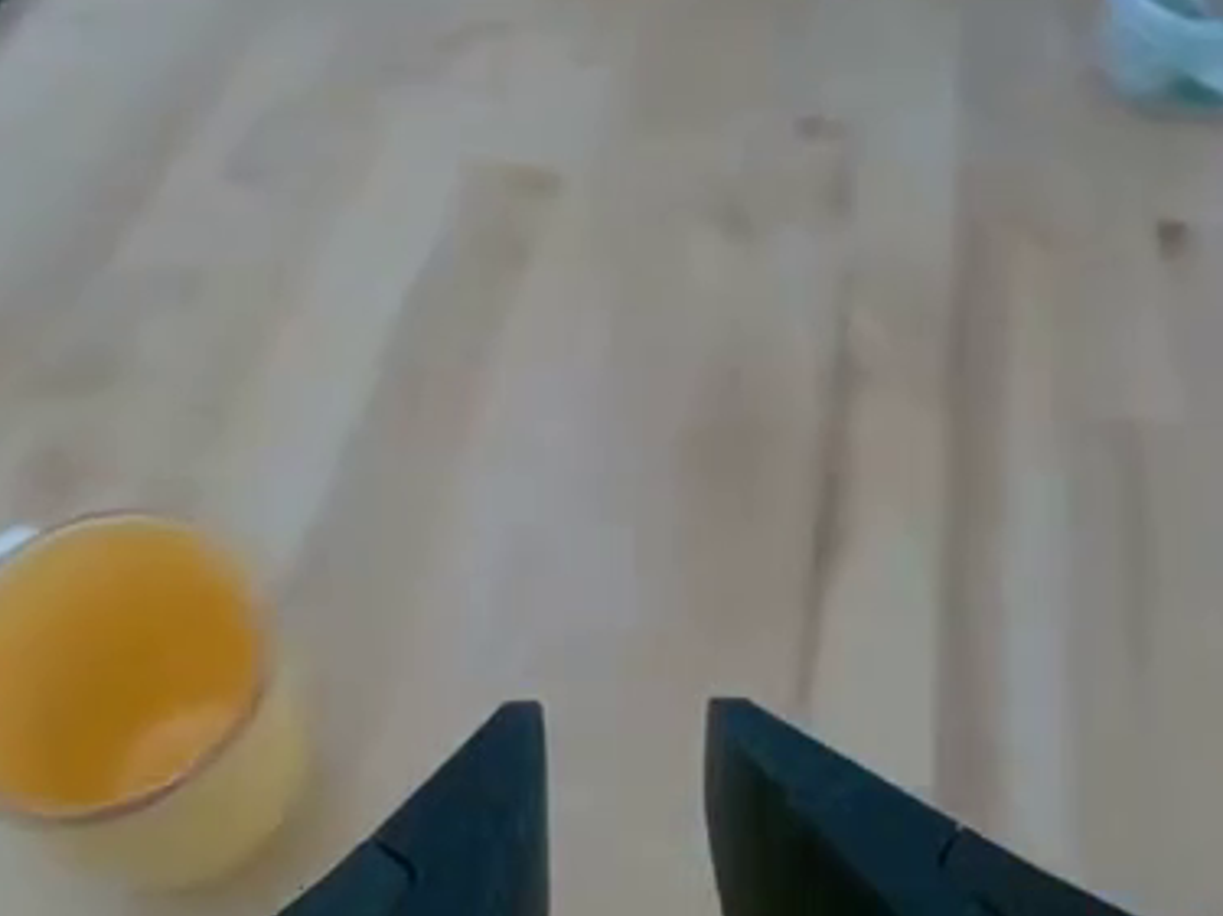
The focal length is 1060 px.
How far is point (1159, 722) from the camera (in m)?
0.361
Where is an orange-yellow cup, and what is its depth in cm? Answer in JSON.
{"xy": [125, 735], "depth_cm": 33.3}
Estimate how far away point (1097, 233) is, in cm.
49.2
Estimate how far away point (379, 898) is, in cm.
6.6
